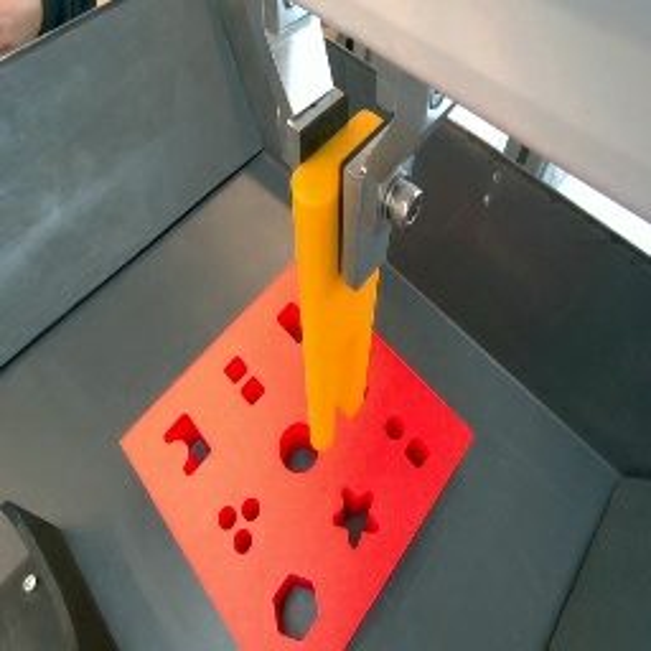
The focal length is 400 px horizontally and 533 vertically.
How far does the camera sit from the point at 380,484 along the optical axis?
337 millimetres

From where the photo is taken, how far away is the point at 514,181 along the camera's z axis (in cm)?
36.5

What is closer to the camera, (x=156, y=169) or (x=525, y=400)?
(x=525, y=400)

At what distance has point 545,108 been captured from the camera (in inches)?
2.44

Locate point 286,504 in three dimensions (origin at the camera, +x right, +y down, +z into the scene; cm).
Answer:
(-2.7, 11.2, 33.1)

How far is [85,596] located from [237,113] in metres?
0.46

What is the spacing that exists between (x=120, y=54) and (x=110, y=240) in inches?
6.31

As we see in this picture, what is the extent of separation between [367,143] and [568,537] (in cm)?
37.3

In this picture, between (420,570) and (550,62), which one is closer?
(550,62)

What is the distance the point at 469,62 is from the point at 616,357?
0.38 metres

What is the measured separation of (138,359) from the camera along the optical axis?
1.463ft

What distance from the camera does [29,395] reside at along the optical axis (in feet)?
1.40

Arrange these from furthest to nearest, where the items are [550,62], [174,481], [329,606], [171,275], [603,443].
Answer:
[171,275], [603,443], [174,481], [329,606], [550,62]

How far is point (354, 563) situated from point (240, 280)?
28.4 cm

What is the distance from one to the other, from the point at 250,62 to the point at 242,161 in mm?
100

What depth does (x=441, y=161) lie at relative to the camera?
1.330 feet

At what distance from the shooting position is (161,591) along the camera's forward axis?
1.144ft

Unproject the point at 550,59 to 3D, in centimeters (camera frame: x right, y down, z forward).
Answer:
(3.5, -3.0, 5.9)

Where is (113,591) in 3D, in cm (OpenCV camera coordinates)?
(-18.2, 17.8, 34.9)

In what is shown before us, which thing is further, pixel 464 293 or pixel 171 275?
pixel 171 275

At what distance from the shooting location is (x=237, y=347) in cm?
39.5

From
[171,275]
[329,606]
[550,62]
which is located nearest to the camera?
[550,62]

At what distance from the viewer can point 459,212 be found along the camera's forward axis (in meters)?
0.41
